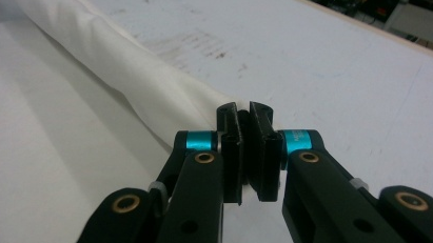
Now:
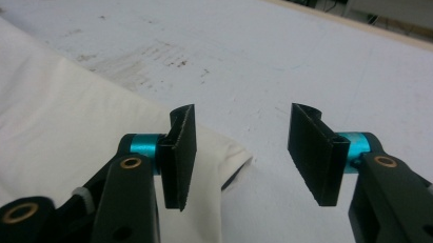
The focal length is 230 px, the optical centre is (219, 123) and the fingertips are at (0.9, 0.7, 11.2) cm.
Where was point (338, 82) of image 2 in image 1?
[381, 97]
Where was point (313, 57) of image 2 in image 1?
[355, 68]
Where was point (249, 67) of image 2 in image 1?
[288, 69]
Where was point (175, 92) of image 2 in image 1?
[211, 81]
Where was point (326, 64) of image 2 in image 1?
[368, 77]
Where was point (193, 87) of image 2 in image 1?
[229, 80]
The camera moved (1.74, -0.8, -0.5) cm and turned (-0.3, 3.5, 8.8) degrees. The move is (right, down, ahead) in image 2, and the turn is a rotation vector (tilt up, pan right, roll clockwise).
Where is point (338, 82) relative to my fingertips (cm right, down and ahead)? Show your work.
Match in image 1: (381, 97)
Lens distortion: small
Corrected for the turn = (381, 97) rotated by (0.3, -3.5, -8.8) degrees = (355, 74)
Shift in x = 355 - 338 = 17 px
Pixels from centre = 355 - 219 = 136 px
Depth = (focal length · move right - pixels from centre · move ahead) / shift = (230 · 1.74 - 136 · (-0.5)) / 17 = (400.2 - (-68)) / 17 = 468.2 / 17 = 27.5 cm
Right of the camera = (x - centre x) · depth / focal length = (338 - 219) · 27.5 / 230 = 14.2 cm
Down from the camera = (y - centre y) · depth / focal length = (82 - 123) · 27.5 / 230 = -4.9 cm
Offset = (right, down, depth) - fingertips = (14.2, -4.9, 27.5) - (0.9, 0.7, 11.2) = (13.3, -5.6, 16.3) cm
Is that point where the fingertips would close? no
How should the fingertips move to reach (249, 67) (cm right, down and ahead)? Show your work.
Match in image 1: (288, 69)
Lens distortion: small
Corrected for the turn = (288, 69) rotated by (0.3, -3.5, -8.8) degrees = (264, 60)
Shift in x = 264 - 249 = 15 px
Pixels from centre = 264 - 219 = 45 px
Depth = (focal length · move right - pixels from centre · move ahead) / shift = (230 · 1.74 - 45 · (-0.5)) / 15 = (400.2 - (-22.5)) / 15 = 422.7 / 15 = 28.2 cm
Right of the camera = (x - centre x) · depth / focal length = (249 - 219) · 28.2 / 230 = 3.7 cm
Down from the camera = (y - centre y) · depth / focal length = (67 - 123) · 28.2 / 230 = -6.9 cm
Offset = (right, down, depth) - fingertips = (3.7, -6.9, 28.2) - (0.9, 0.7, 11.2) = (2.8, -7.6, 17.0) cm
Is that point where the fingertips would close? no
